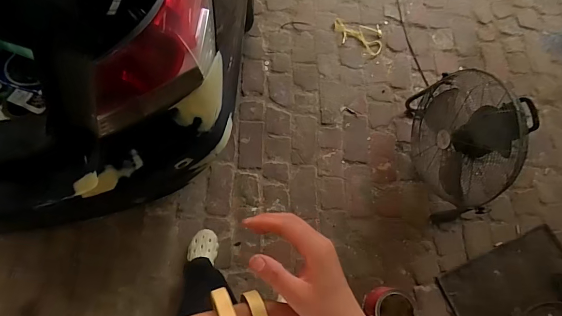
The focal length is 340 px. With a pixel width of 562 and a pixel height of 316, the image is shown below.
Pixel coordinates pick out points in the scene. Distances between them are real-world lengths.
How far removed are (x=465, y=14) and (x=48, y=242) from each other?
87.97 inches

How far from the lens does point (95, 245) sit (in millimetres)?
1401

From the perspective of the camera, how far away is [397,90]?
1638 mm

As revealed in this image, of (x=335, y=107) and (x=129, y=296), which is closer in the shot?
(x=129, y=296)

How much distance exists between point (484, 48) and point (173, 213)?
1.769 m

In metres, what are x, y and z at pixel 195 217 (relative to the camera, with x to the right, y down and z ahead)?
(-0.361, 0.251, 1.435)

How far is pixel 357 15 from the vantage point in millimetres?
1727

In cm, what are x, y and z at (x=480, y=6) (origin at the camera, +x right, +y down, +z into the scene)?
(105.4, -80.5, 179.6)

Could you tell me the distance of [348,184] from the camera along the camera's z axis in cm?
146.8

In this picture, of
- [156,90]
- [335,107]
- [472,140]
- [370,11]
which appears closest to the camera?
[156,90]

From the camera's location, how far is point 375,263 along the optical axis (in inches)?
55.89

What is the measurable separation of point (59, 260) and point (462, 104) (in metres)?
1.671

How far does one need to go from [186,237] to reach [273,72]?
2.778 ft

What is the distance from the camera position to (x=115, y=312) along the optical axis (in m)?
1.365

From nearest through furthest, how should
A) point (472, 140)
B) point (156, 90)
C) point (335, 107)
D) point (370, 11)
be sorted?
point (156, 90) < point (472, 140) < point (335, 107) < point (370, 11)

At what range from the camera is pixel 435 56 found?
65.20 inches

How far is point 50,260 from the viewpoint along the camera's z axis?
4.509ft

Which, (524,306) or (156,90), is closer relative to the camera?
(156,90)

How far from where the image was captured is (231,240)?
1.410 meters

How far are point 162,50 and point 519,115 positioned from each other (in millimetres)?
1044

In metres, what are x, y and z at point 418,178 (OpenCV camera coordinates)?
(0.597, 0.087, 1.476)

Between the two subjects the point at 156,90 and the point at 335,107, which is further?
the point at 335,107

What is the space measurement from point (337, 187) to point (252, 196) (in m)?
0.370
